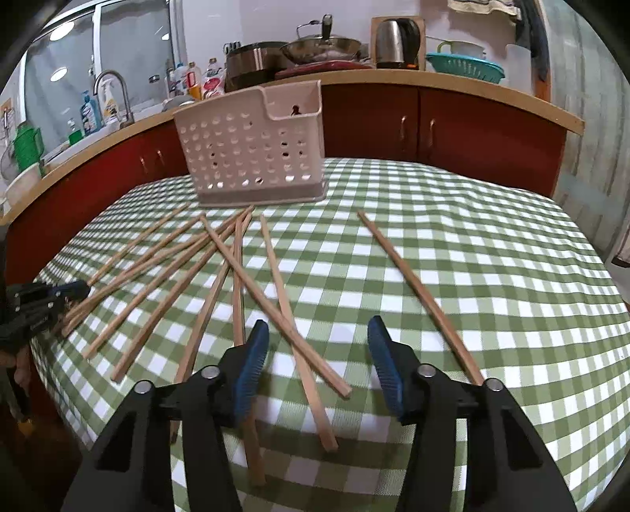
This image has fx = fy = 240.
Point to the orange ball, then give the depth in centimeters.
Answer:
I can't spot any orange ball.
